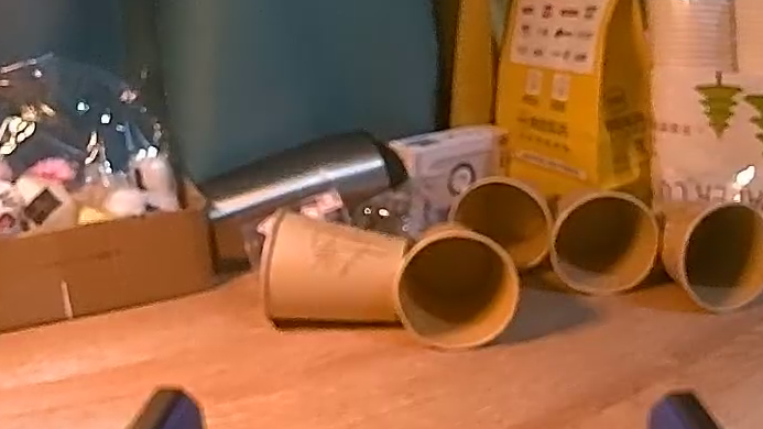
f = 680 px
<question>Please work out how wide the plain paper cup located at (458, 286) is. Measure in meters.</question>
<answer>0.072m</answer>
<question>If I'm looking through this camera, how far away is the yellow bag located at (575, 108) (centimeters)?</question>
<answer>53.5cm</answer>
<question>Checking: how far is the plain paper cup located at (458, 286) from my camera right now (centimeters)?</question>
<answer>41.1cm</answer>
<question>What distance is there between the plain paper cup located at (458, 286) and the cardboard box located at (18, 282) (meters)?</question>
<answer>0.290m</answer>
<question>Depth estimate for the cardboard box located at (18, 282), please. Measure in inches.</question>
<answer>15.5in</answer>
